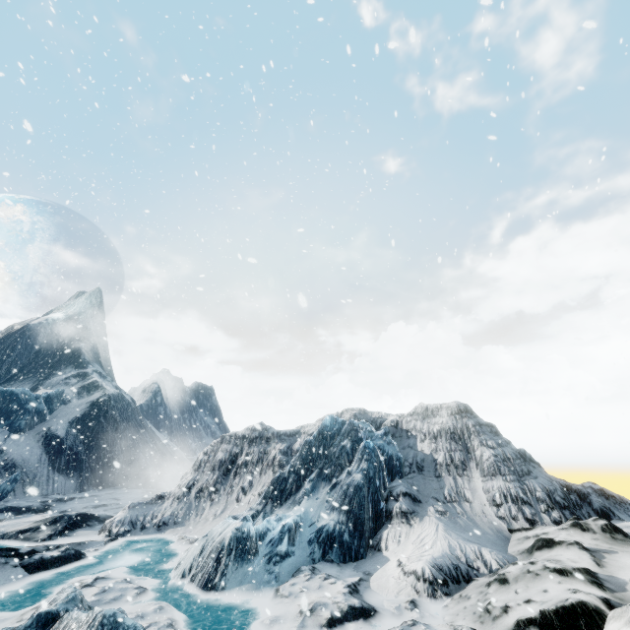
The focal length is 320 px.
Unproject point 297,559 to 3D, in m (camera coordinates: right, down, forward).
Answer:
(-0.55, 7.80, 10.05)

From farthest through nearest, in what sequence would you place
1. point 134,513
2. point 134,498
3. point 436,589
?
point 134,498 > point 134,513 > point 436,589

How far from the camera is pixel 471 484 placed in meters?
12.9

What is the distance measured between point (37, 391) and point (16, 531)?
30802 millimetres

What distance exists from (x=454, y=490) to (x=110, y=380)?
48.6 metres

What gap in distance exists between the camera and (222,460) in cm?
1906

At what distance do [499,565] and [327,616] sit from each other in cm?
516

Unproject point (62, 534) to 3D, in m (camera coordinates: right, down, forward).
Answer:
(-12.10, 10.50, 15.10)

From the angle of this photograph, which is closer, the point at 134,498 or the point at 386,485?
the point at 386,485

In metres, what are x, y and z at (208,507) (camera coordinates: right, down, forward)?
(-5.68, 10.24, 16.77)

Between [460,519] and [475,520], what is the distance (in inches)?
22.3

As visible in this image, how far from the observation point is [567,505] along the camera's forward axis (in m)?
11.4

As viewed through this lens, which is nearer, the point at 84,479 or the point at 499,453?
the point at 499,453

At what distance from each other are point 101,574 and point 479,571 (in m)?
11.8

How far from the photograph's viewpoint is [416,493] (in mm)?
12930

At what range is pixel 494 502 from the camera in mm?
11875

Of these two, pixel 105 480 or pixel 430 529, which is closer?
pixel 430 529

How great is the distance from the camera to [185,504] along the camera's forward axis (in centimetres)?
1697

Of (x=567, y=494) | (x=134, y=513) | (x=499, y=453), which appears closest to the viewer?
(x=567, y=494)

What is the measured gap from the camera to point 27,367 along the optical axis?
45562mm

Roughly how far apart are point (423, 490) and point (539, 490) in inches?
166

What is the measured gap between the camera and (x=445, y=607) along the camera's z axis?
757cm

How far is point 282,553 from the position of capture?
10.1 metres
